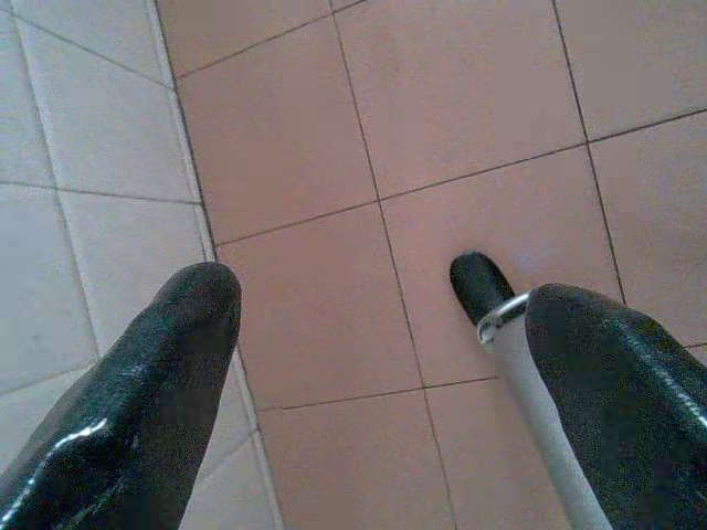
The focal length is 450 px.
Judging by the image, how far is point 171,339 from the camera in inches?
2.66

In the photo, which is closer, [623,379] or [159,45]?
[623,379]

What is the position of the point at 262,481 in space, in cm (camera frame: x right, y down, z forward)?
(-16.1, 36.7, 76.2)

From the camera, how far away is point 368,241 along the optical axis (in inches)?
27.08

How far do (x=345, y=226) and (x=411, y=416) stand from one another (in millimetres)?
310

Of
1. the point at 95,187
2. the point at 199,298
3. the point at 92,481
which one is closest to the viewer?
the point at 92,481

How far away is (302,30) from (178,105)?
0.792 feet

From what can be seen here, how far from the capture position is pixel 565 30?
585 mm

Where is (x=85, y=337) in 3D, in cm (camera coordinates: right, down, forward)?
(-29.4, 7.7, 48.5)

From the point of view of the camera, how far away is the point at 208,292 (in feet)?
0.281

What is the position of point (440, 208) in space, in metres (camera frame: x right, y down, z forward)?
(0.120, -0.084, 0.652)

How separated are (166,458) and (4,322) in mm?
461

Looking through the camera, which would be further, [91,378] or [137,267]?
[137,267]

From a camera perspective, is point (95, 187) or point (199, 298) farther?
point (95, 187)

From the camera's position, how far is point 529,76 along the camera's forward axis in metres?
0.601

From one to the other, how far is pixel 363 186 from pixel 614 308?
2.028 ft

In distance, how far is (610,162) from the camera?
0.583 m

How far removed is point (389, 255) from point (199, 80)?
17.14 inches

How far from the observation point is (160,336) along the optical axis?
0.067m

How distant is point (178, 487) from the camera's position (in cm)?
7.2

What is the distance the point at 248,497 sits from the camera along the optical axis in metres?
0.722

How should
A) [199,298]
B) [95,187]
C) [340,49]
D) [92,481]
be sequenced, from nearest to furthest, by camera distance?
[92,481] → [199,298] → [95,187] → [340,49]

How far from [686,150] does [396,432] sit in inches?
21.87
